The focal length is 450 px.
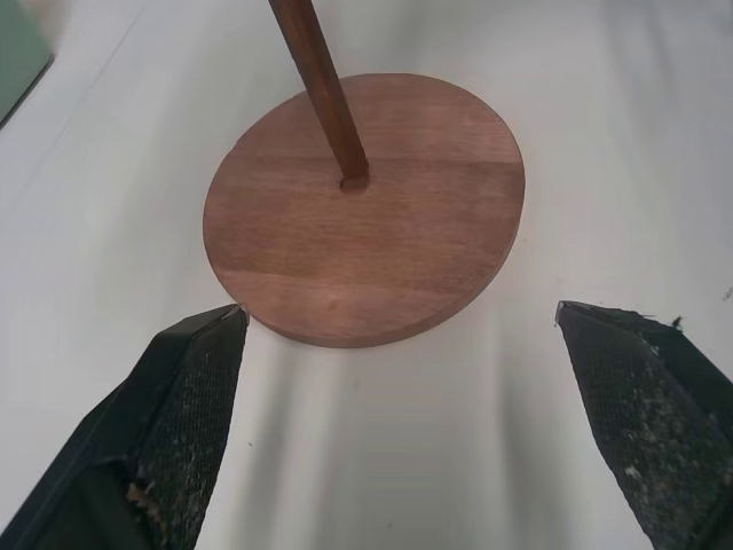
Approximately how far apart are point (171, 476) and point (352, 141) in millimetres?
139

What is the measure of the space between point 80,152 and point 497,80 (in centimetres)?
24.7

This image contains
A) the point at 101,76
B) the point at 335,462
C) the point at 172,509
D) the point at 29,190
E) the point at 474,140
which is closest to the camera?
the point at 172,509

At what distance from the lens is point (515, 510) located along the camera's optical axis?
13.9cm

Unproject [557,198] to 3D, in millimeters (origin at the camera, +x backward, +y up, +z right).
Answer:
(-188, 32, 79)

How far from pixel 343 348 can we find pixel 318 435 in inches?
1.32

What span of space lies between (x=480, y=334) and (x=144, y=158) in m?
0.211

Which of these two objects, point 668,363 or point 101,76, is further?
point 101,76

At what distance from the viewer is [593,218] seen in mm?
180

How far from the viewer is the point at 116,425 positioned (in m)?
0.061

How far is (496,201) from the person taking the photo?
18.2 cm

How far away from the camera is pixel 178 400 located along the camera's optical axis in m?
0.068

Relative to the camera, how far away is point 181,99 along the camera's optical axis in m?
0.275

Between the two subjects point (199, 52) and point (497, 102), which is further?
point (199, 52)

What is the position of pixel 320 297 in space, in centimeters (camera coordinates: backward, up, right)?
(-17.9, -0.8, -1.8)

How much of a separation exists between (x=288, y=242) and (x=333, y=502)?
103mm

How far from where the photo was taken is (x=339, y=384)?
6.72 inches

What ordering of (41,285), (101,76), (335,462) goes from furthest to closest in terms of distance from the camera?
(101,76) > (41,285) > (335,462)

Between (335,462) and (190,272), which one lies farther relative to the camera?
(190,272)

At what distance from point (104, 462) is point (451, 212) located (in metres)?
0.153

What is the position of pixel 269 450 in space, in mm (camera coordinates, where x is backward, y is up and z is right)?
(-165, -64, -35)

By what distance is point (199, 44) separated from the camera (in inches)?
11.74

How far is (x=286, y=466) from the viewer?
161 mm
